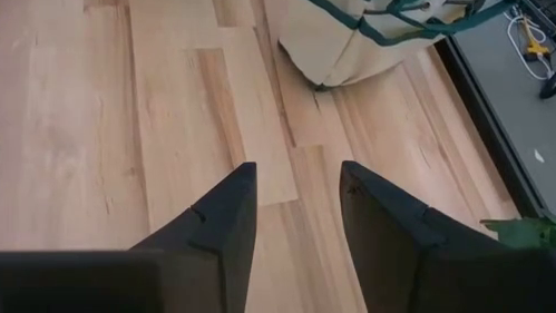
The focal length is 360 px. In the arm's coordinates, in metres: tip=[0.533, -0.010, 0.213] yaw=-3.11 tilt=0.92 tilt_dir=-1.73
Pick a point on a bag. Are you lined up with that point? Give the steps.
Bag: at (363, 19)
Going straight down, the gripper lands at: (218, 270)
Gap right in the picture: about 0.091 m
Gap up in the picture: about 0.177 m
Picture right, in the arm's axes = (cos(yaw), sin(yaw)) = (cos(-3.11), sin(-3.11)) = (-1.000, -0.032)
Picture up, in the arm's axes = (-sin(yaw), cos(yaw)) = (0.032, -1.000)
Move = gap right * picture right + gap up * picture up = 0.091 * (-1.000, -0.032) + 0.177 * (0.032, -1.000) = (-0.085, -0.180) m
New position = tip + move = (0.533, -0.010) + (-0.085, -0.180) = (0.448, -0.190) m
Distance to move = sqrt((-0.085)^2 + (-0.180)^2) = 0.199 m
Lined up (within 0.02 m)? 0.199 >= 0.02, so no
